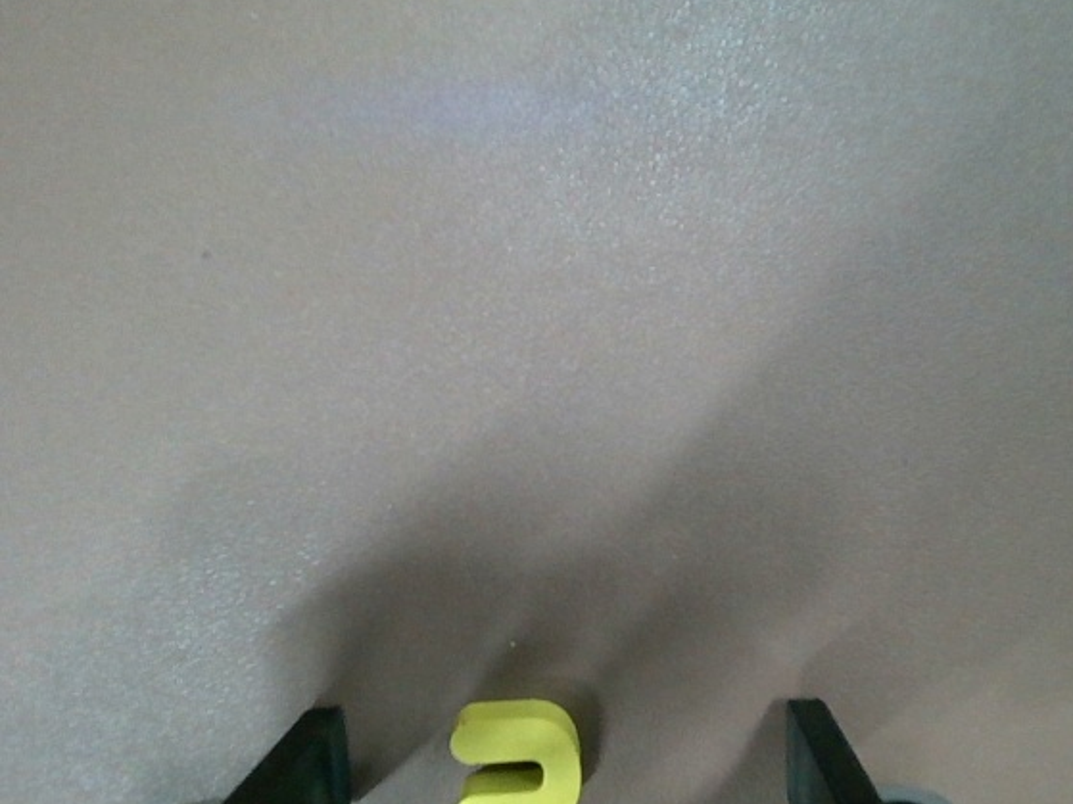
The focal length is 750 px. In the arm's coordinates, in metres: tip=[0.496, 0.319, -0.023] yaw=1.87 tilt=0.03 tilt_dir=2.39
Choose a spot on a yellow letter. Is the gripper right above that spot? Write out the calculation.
Yellow letter: pixel (515, 768)
Spot straight below the gripper: (569, 712)
Error right in the image ≈ -0.010 m
Error up in the image ≈ -0.003 m
Image right, in the arm's axes = (cos(yaw), sin(yaw)) = (cos(1.87), sin(1.87)) = (-0.295, 0.956)
Image up, in the arm's axes = (-sin(yaw), cos(yaw)) = (-0.956, -0.295)
Move = error right · image right + error up · image up = -0.010 · (-0.295, 0.956) + (-0.003) · (-0.956, -0.295) = (0.006, -0.009) m
New position = tip + move = (0.496, 0.319) + (0.006, -0.009) = (0.502, 0.310) m
Length of the move = √(0.006² + (-0.009)²) = 0.011 m
Lined up (within 0.02 m)? 0.011 < 0.02, so yes
